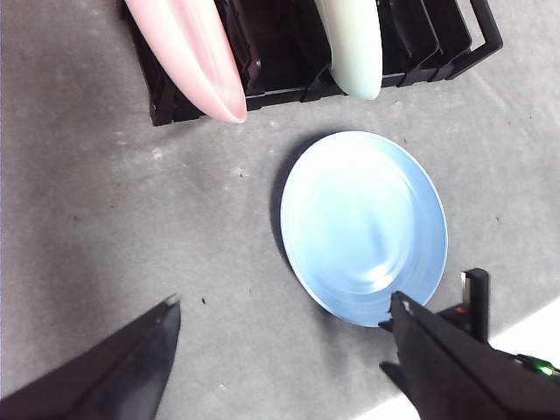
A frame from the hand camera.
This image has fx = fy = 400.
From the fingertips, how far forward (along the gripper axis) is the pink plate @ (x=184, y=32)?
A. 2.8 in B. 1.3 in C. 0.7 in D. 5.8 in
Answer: D
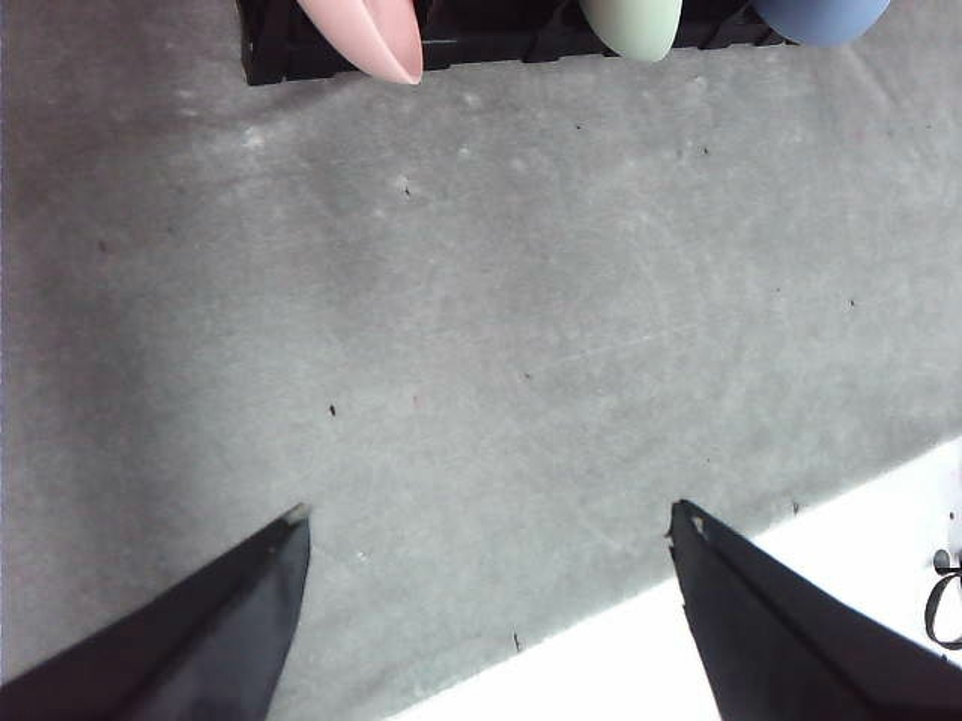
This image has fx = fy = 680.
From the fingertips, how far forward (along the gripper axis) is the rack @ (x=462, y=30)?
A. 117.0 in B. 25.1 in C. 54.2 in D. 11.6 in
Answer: D
